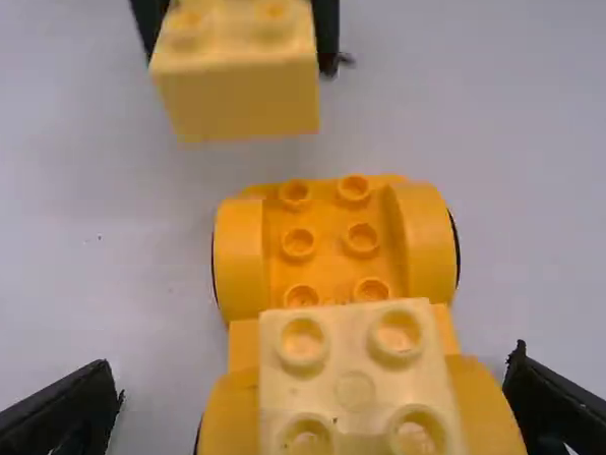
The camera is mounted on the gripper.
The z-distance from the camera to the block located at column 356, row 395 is 6.6 centimetres.
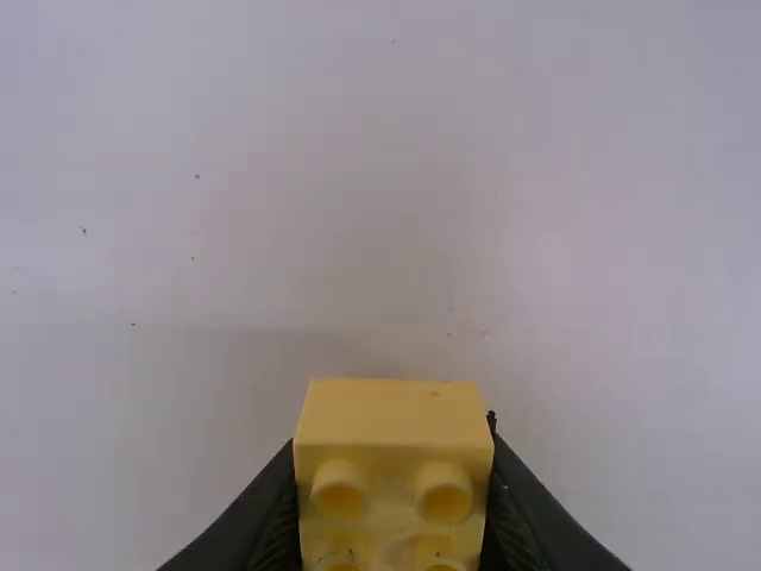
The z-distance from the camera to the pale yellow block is 7.6 centimetres.
